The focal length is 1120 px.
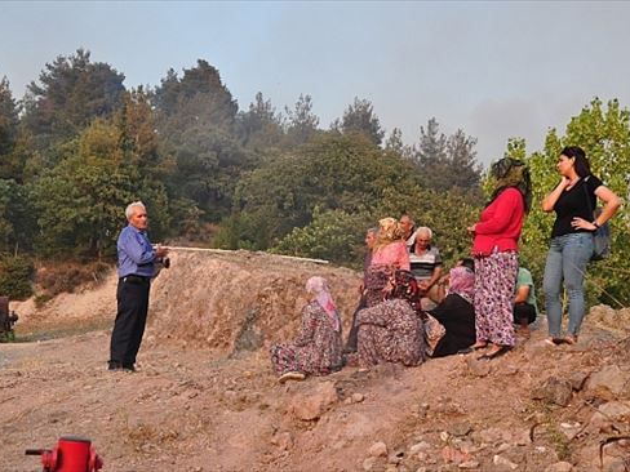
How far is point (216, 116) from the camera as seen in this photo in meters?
42.8

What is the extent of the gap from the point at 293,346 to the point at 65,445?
13.0 feet

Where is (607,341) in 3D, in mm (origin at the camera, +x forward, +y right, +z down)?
(7804, 2026, 729)

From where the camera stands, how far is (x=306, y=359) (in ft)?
25.8

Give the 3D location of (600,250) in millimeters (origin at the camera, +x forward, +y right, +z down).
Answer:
(7097, 1802, 94)

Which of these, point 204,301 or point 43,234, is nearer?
point 204,301

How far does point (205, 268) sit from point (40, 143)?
28893 mm

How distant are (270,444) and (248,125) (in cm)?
3764

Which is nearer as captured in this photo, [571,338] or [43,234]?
[571,338]

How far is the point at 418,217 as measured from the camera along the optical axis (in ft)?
71.9

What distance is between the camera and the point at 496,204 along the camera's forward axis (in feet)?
23.8

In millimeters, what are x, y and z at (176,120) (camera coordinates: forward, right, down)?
(40851, -5071, -4222)

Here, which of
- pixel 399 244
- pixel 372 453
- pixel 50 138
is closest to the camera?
pixel 372 453

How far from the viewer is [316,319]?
7853 mm

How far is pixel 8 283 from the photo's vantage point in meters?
30.3

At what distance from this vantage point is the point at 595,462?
595cm

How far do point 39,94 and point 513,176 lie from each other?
43.3 m

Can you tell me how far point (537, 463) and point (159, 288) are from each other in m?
10.1

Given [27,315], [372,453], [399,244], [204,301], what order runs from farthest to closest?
1. [27,315]
2. [204,301]
3. [399,244]
4. [372,453]

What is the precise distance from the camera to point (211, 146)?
126 feet

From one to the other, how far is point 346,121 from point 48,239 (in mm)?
13490

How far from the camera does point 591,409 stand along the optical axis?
648cm

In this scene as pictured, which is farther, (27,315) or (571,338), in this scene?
(27,315)
